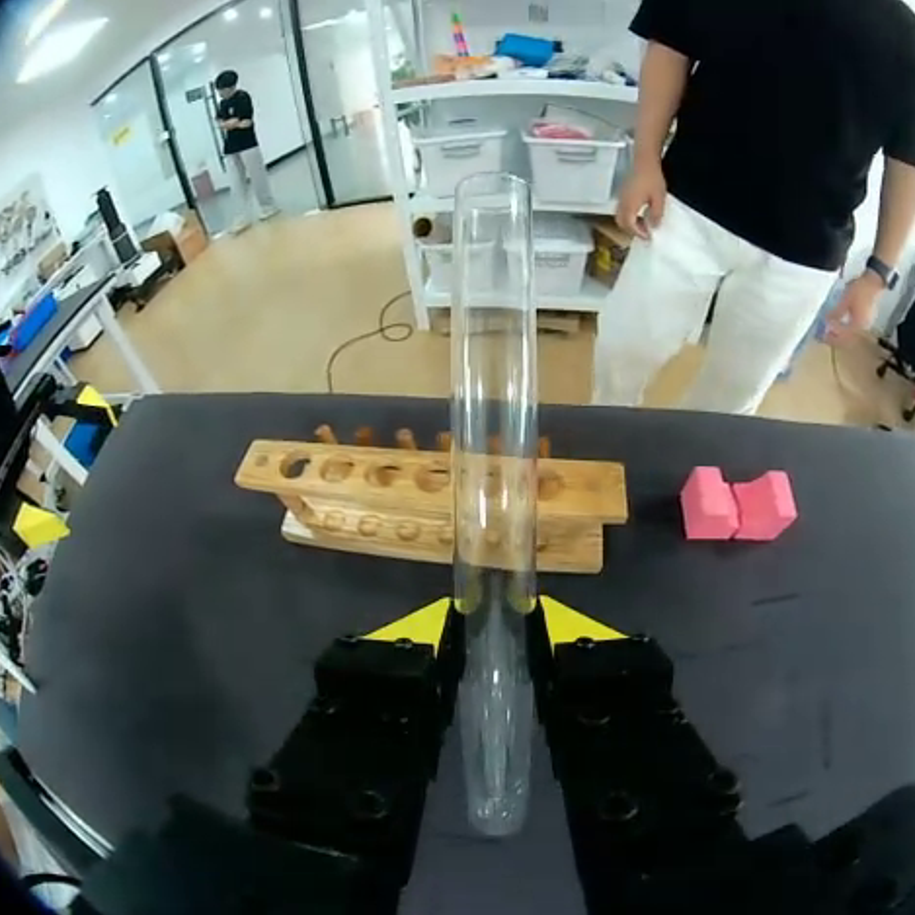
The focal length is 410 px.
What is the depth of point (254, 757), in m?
0.186
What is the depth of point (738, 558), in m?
0.275
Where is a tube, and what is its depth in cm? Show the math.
Location: (496, 631)
Edges: (455, 505), (535, 505)
Size in the image = 535 - 455 = 80 px
Real size ≈ 2.1 cm
Distance from the camera = focal length × real size / size in the image = 410 × 2.1 / 80 = 10.8 cm
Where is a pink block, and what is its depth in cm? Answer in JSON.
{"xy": [763, 500], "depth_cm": 26.7}
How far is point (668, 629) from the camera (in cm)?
24.9
